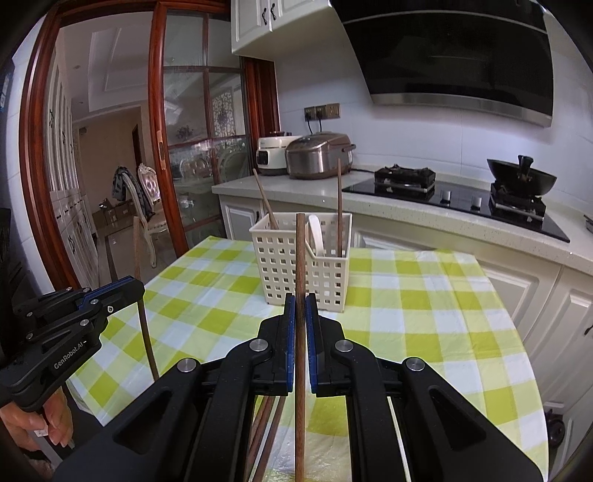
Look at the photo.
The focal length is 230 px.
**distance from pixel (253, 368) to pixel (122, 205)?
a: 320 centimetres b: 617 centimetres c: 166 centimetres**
b

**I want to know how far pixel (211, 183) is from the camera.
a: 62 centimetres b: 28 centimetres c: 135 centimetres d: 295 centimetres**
c

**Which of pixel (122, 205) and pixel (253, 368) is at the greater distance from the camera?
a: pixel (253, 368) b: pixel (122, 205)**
b

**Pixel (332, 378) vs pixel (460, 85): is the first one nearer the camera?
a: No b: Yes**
b

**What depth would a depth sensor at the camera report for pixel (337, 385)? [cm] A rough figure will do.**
7 centimetres

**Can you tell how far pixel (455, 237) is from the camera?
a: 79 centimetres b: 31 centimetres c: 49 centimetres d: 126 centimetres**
c

